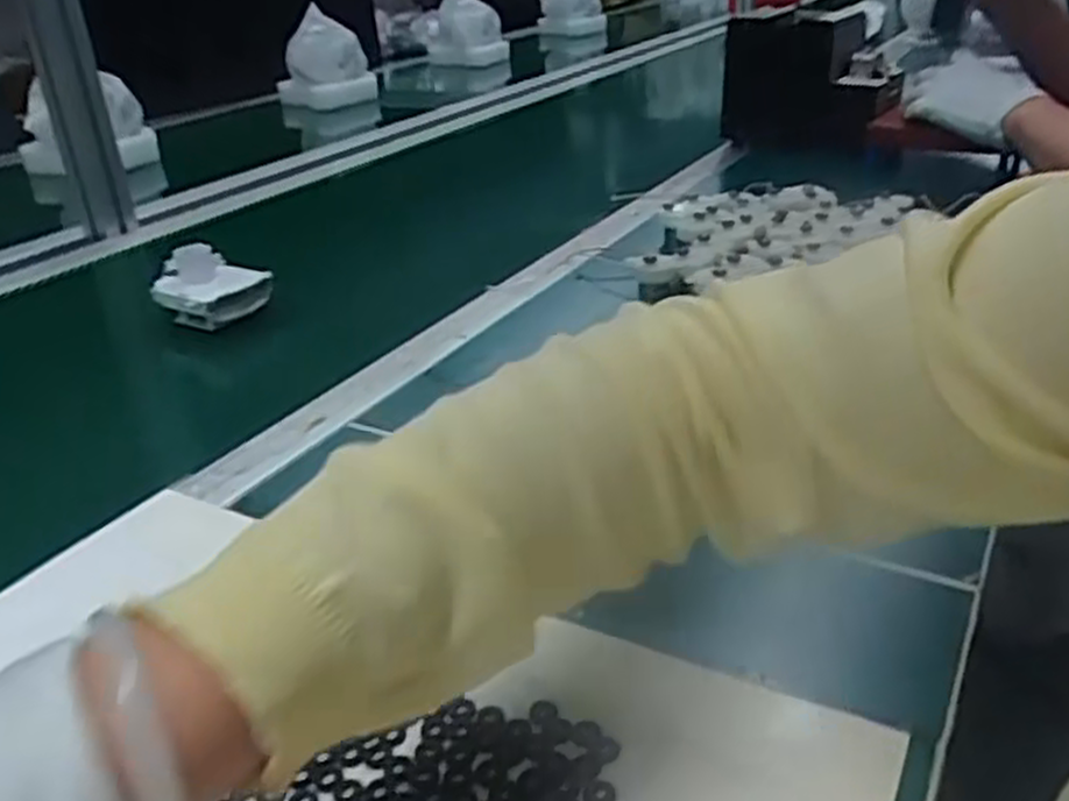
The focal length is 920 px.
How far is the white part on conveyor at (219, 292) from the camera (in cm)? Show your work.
Opposite edges: (163, 262), (263, 306)
True size ~ 8.5 cm
Apparent size = sqrt((263 - 163)**2 + (306 - 262)**2) = 109 px
Distance from the camera = focal length * true size / apparent size = 920 * 8.5 / 109 = 71.7 cm
